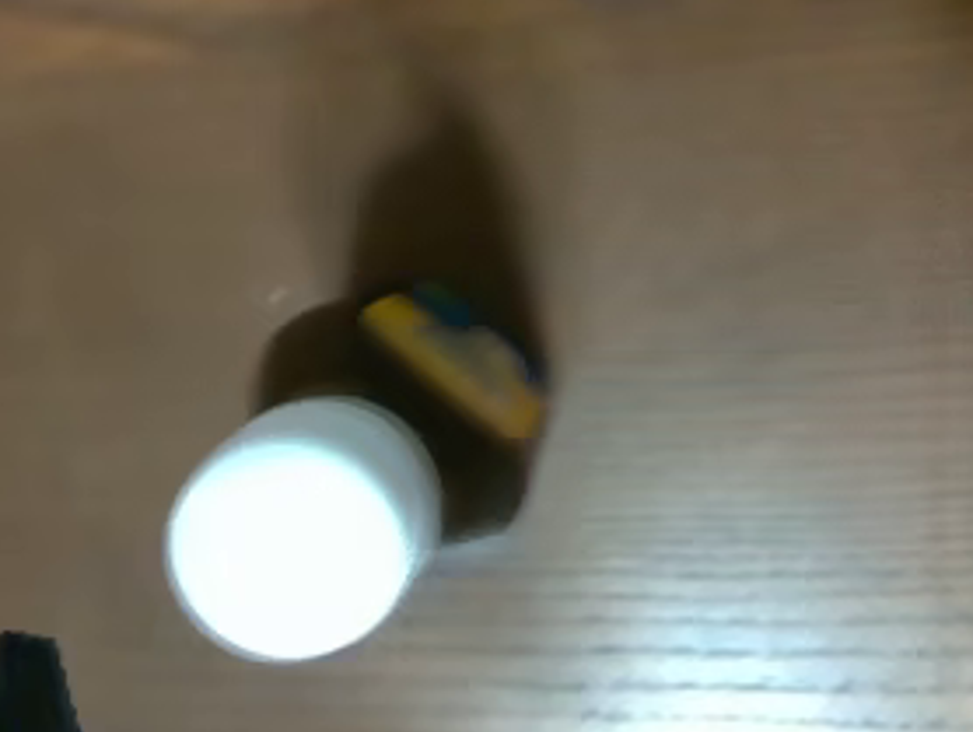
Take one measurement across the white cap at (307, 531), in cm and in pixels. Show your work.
Physical size ~ 2.9 cm
Edges: (222, 446), (388, 612)
Size in the image = sqrt((388 - 222)**2 + (612 - 446)**2) = 235 px
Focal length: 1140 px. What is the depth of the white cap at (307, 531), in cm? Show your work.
Depth = focal length * physical size / size in the image = 1140 * 2.9 / 235 = 14.1 cm
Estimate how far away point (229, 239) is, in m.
0.250
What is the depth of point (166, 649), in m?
0.263
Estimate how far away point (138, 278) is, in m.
0.253
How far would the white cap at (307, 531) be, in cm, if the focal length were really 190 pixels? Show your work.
Depth = focal length * physical size / size in the image = 190 * 2.9 / 235 = 2.3 cm
